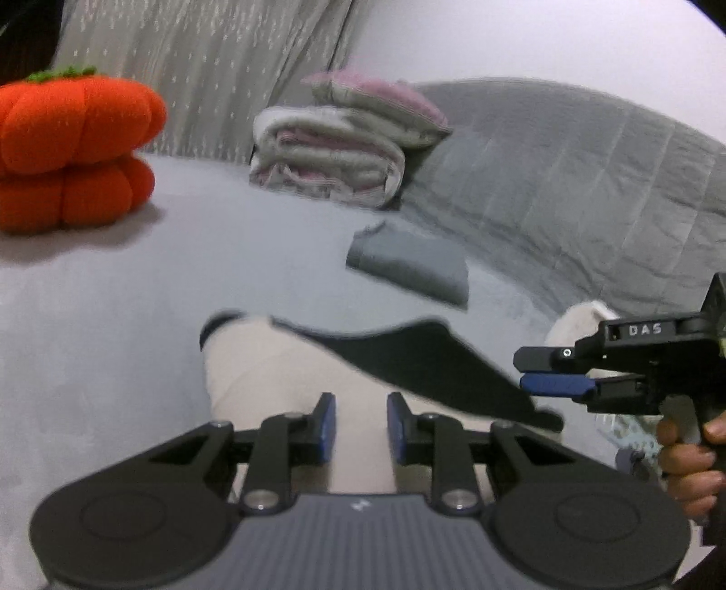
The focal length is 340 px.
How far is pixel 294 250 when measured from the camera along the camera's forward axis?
524mm

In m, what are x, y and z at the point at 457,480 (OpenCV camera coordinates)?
(0.021, 0.035, 0.067)

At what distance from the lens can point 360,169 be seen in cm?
103.2

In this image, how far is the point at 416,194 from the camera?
3.725ft

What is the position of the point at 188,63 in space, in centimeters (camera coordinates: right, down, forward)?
(-111.6, -167.8, 153.0)

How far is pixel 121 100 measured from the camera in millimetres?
283

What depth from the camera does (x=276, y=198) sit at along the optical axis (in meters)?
0.859

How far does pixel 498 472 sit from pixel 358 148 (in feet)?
3.616

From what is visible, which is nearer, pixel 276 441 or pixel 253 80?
pixel 276 441

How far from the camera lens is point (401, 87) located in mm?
966

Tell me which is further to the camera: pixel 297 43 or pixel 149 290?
pixel 297 43

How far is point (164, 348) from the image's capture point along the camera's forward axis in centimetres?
23.4

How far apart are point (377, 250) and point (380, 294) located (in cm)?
8.9

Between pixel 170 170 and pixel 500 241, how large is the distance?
0.990 m

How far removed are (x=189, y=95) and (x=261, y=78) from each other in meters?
0.506

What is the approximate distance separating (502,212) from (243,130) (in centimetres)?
194.9

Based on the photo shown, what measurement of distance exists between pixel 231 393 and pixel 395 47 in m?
2.236

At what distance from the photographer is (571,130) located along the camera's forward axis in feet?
2.313

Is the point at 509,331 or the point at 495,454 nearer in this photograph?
the point at 495,454

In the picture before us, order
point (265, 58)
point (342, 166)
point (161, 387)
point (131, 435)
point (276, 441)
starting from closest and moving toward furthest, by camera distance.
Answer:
1. point (276, 441)
2. point (131, 435)
3. point (161, 387)
4. point (342, 166)
5. point (265, 58)

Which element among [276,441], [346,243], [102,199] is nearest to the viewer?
[276,441]

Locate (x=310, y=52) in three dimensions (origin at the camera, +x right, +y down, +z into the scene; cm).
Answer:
(-35.4, -192.6, 187.3)

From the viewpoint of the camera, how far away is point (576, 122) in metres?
0.690
